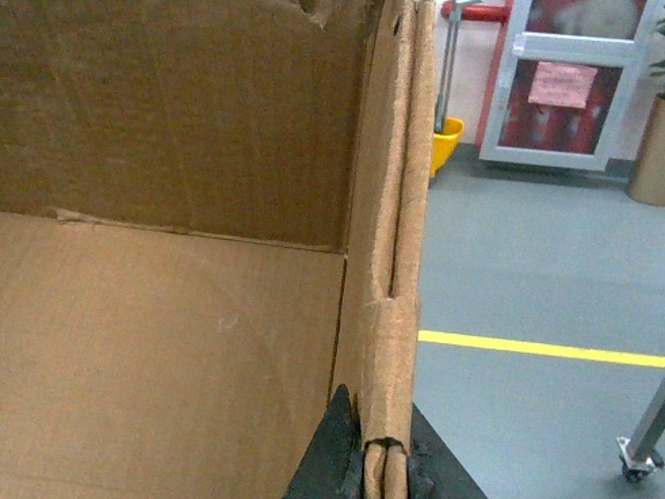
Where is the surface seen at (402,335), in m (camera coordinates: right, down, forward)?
(0.011, 0.013, 0.082)

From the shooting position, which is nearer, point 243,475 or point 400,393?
point 400,393

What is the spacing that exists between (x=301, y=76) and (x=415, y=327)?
0.168m

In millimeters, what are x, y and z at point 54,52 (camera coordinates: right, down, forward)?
(-120, -85, 233)

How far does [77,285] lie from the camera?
0.302 meters

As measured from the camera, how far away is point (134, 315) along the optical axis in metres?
0.292

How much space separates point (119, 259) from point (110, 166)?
5.7 centimetres

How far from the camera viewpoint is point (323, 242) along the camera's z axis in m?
0.314

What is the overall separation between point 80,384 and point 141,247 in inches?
3.41

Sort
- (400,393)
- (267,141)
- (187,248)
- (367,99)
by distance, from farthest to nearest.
1. (187,248)
2. (267,141)
3. (367,99)
4. (400,393)

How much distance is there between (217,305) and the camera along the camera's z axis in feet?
0.971

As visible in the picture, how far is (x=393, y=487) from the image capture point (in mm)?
71

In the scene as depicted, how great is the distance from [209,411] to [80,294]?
0.104 metres

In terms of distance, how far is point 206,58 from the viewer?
0.745 ft

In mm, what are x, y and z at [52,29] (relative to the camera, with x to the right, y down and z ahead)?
(-116, -91, 225)

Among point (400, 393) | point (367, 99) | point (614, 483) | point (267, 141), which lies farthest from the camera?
point (614, 483)

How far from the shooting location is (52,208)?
32.0 centimetres

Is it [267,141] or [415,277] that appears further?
[267,141]

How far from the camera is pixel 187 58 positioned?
0.749 feet

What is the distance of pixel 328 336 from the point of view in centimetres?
28.5

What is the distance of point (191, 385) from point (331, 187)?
0.123m

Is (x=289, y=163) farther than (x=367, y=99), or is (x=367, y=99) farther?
(x=289, y=163)

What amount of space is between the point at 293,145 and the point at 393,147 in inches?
6.02
